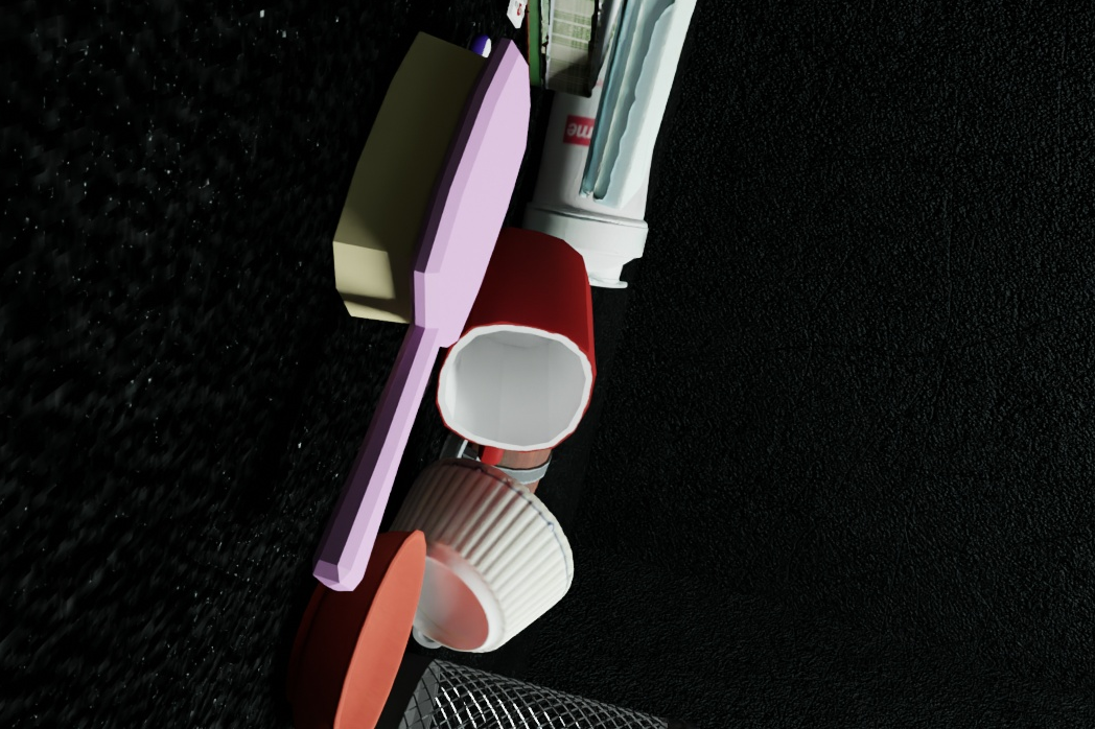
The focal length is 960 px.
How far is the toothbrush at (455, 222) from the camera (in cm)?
47.6
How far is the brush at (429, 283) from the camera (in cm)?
38.4
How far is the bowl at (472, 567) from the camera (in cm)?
56.7
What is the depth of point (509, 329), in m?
0.497
